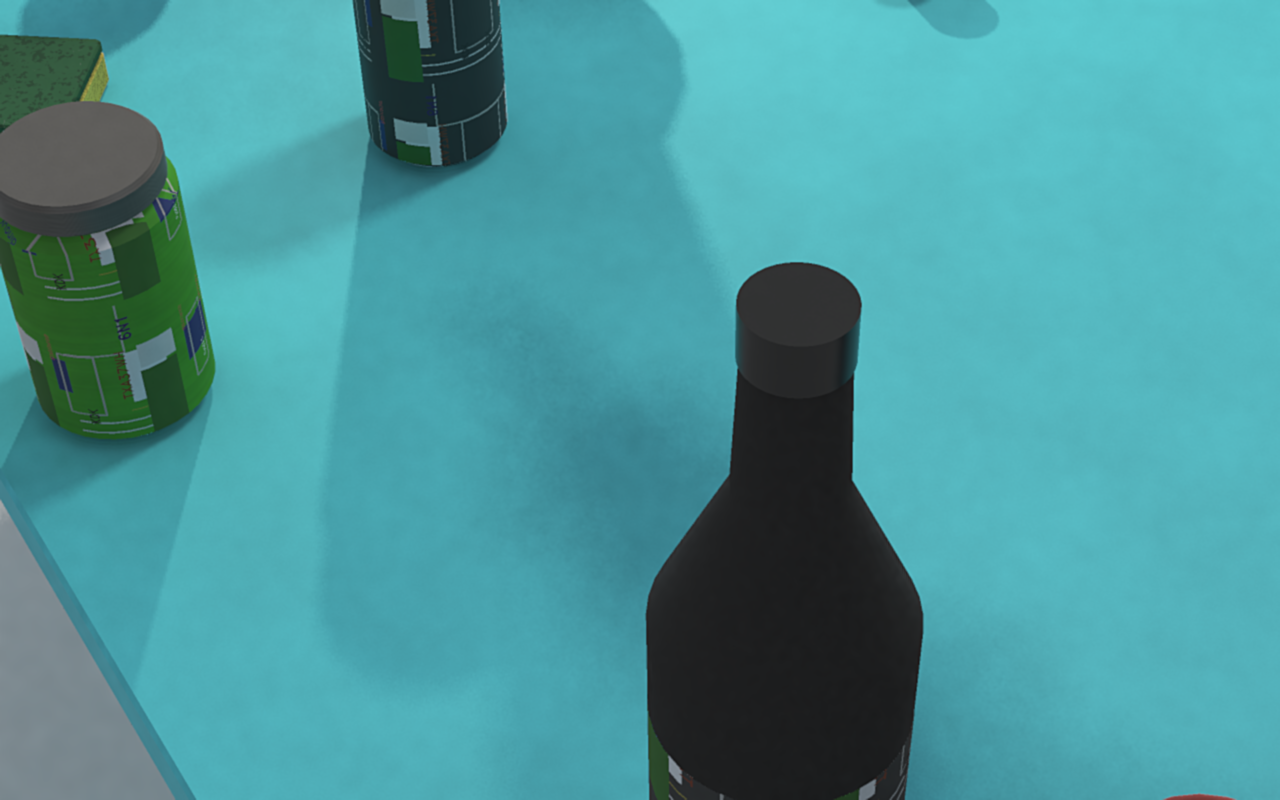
How far away does the jar located at <102, 271> sit from the point where this was shot?
[a] 86.6 cm
[b] 46.8 cm
=> a
Camera-to-bottle located at <785, 582> range?
[a] 146.0 cm
[b] 92.0 cm
[c] 58.0 cm
[d] 231.7 cm
=> c
What's the distance from my viewpoint to pixel <226, 96>?
[a] 201.5 cm
[b] 60.0 cm
[c] 110.0 cm
[d] 369.1 cm
=> c
Find the real distance, not the image one, between the jar located at <102, 271> and the bottle located at <785, 582>.
[a] 13.2 cm
[b] 22.6 cm
[c] 38.6 cm
[d] 66.0 cm
=> c
